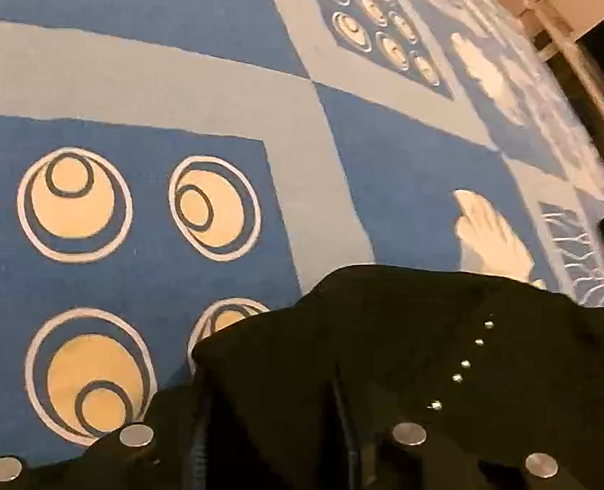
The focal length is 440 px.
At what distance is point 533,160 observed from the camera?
16.93 inches

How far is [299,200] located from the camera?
0.17 m

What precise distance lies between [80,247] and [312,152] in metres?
0.11

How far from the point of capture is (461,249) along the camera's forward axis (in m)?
0.24

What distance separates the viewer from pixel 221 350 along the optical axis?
4.43 inches

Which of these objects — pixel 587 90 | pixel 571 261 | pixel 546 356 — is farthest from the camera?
pixel 587 90

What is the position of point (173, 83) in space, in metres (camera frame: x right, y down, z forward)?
(-0.049, -0.063, 0.158)

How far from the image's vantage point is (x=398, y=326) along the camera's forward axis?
156 millimetres

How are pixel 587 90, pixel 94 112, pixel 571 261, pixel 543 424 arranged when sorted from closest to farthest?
pixel 94 112
pixel 543 424
pixel 571 261
pixel 587 90

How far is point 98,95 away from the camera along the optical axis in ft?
0.44

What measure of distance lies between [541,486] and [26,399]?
11.2 cm

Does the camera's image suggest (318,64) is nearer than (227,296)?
No

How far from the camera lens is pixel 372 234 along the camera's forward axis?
0.623 ft

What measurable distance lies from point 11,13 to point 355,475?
7.29 inches

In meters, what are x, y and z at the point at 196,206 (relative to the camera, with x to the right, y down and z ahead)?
(-0.034, -0.012, 0.141)

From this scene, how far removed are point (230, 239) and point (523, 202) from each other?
29.7 cm

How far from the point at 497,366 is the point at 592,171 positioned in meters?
0.73

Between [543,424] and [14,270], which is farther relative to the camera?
[543,424]

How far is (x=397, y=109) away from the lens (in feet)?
0.87

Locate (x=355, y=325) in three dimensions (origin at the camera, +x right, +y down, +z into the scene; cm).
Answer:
(1.8, 2.6, 14.3)

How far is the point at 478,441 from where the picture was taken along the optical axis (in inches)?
6.17

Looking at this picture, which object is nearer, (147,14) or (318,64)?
(147,14)

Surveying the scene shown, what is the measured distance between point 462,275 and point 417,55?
225 mm
